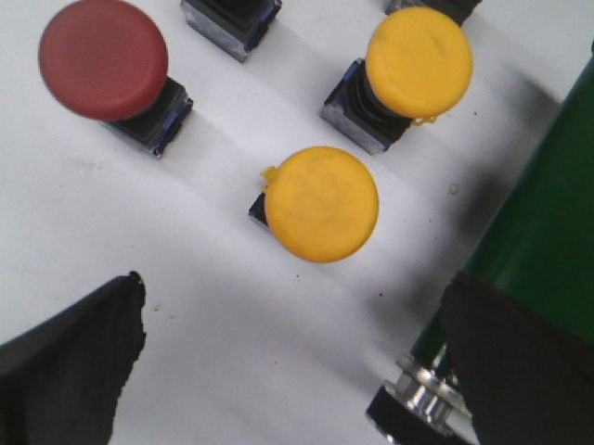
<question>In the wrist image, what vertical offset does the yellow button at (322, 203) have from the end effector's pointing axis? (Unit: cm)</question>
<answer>1.9 centimetres up</answer>
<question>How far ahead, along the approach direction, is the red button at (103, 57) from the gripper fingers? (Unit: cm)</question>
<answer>5.2 centimetres</answer>
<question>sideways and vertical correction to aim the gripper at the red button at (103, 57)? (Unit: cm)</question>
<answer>5.9 centimetres to the left, then 6.4 centimetres up</answer>
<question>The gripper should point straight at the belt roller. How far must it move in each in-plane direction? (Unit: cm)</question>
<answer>4.3 centimetres to the right, then 4.3 centimetres down</answer>
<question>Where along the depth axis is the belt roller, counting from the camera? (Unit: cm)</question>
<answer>15.7 centimetres</answer>
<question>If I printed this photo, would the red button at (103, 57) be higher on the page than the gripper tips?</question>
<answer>yes</answer>
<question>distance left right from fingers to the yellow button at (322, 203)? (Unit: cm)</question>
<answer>0.9 centimetres to the right</answer>
